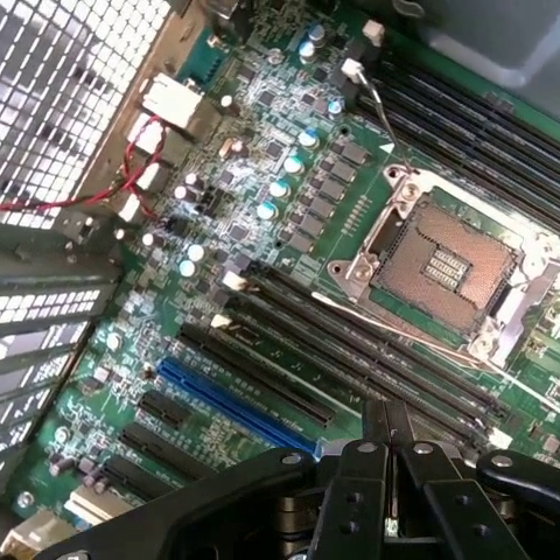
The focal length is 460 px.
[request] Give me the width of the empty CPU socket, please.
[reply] 2.3 inches.
